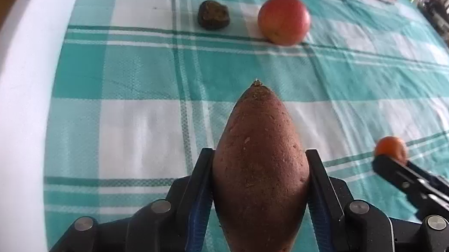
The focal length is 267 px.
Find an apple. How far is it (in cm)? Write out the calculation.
Pixel: (283, 19)
Endpoints: (257, 20), (310, 20)
Span in the image = 310 - 257 = 53 px
Real span ≈ 6.7 cm
Depth = focal length · real span / span in the image = 267 · 6.7 / 53 = 33.8 cm
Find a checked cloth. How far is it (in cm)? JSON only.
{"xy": [347, 69], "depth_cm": 38.3}
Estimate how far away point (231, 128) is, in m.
0.107
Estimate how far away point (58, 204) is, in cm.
14.7
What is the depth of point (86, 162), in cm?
17.6
